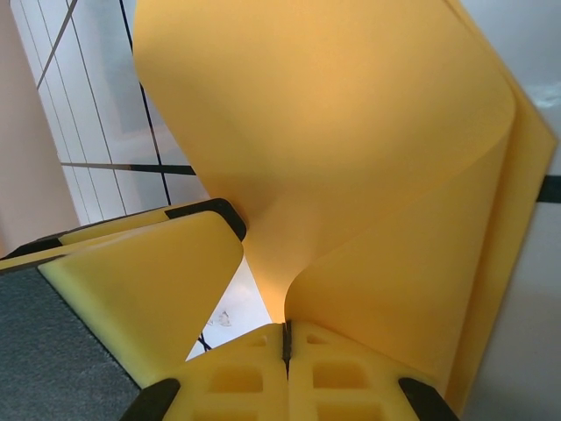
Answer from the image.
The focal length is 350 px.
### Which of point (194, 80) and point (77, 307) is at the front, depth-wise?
point (77, 307)

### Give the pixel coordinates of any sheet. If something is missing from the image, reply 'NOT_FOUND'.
(351, 149)

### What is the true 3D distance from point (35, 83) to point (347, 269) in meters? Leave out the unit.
0.545

